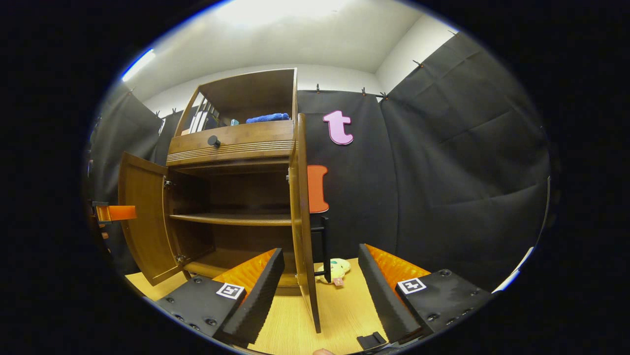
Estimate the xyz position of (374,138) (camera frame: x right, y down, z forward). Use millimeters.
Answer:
(434, -363, 1076)

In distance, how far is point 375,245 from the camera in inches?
37.34

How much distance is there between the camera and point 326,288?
0.566 m

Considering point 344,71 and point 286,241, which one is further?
point 344,71

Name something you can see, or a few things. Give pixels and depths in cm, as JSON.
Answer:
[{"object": "small yellow plush toy", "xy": [334, 270], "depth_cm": 64.0}]

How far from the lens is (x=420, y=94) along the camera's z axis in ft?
2.434

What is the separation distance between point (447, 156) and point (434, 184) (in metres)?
0.199

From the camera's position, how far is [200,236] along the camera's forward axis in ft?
2.085

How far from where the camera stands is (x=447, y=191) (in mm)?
618

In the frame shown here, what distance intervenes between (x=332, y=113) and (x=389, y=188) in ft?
2.428

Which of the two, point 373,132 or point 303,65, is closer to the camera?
point 373,132

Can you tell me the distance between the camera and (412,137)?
0.883m

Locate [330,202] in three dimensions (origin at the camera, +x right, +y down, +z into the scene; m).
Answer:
(0.088, 0.157, 1.003)

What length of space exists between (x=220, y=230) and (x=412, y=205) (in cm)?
118.2

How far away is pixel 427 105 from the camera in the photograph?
0.708 meters

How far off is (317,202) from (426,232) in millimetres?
724

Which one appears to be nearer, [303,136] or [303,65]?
[303,136]

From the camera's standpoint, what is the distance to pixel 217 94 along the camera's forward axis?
2.282 ft
